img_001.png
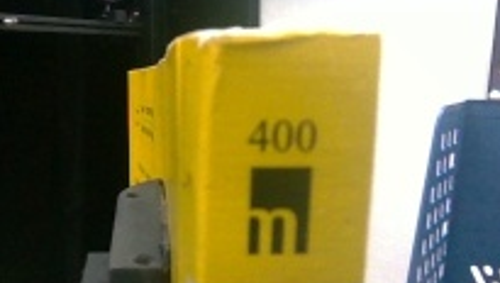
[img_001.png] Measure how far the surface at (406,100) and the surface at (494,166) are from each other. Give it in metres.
Taking depth into account, the surface at (406,100) and the surface at (494,166) are 1.56 m apart.
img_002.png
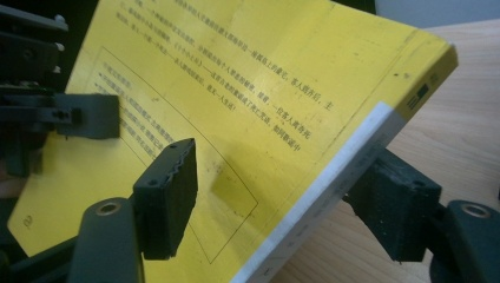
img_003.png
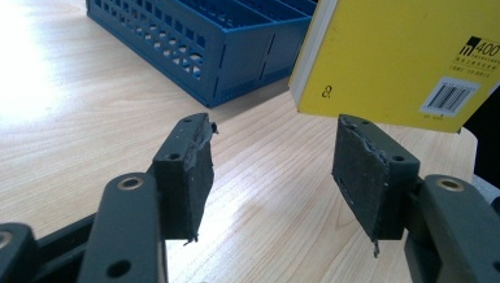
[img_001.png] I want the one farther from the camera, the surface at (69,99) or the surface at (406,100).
Of the surface at (69,99) and the surface at (406,100), the one with the larger depth is the surface at (406,100).
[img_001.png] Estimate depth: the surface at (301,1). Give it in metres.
Seen from the camera, the surface at (301,1) lies at a depth of 2.09 m.
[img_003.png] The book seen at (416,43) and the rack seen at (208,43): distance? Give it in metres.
The segment joining the book seen at (416,43) and the rack seen at (208,43) has a length of 0.18 m.
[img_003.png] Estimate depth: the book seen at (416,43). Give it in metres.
The book seen at (416,43) appears at a camera distance of 0.18 m.
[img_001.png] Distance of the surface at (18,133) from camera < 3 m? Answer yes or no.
yes
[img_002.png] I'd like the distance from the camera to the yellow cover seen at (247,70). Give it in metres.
The scene depth at the yellow cover seen at (247,70) is 0.11 m.
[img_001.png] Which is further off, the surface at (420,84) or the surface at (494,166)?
Of the pair the surface at (420,84) and the surface at (494,166), the one farther out is the surface at (420,84).
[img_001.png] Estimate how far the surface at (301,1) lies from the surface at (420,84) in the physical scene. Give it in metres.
The vector from the surface at (420,84) to the surface at (301,1) has a length of 0.53 m.
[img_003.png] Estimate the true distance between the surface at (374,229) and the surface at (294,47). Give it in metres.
From the surface at (374,229) to the surface at (294,47) it is 0.33 m.
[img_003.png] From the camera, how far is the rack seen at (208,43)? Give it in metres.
Measured from the camera, the rack seen at (208,43) is 0.27 m away.
